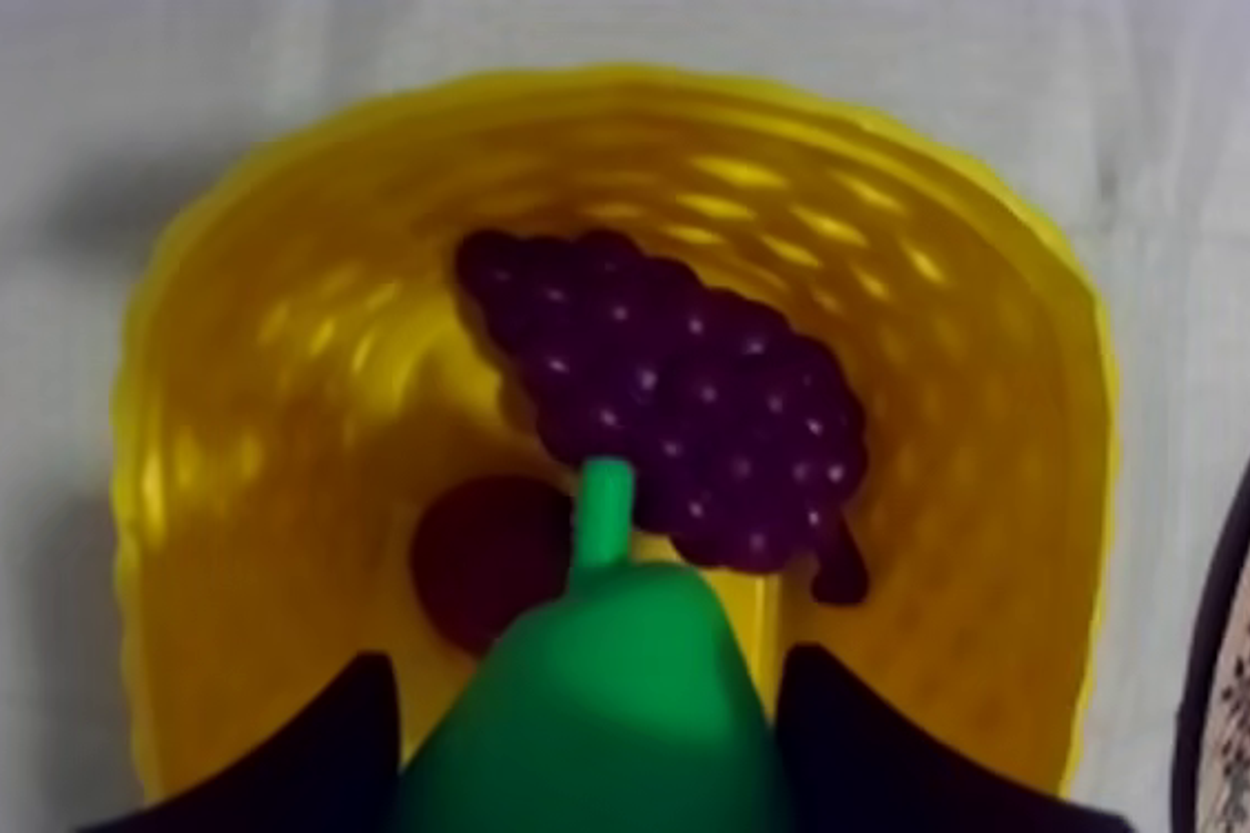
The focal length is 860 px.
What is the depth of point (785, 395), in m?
0.20
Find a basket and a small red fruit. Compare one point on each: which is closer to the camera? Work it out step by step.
Basket: pixel (269, 220), depth ~ 15.7 cm
Small red fruit: pixel (488, 554), depth ~ 21.9 cm
Comparison: 15.7 < 21.9
Closer to the camera: basket
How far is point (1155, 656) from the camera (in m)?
0.26
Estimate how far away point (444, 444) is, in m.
0.23
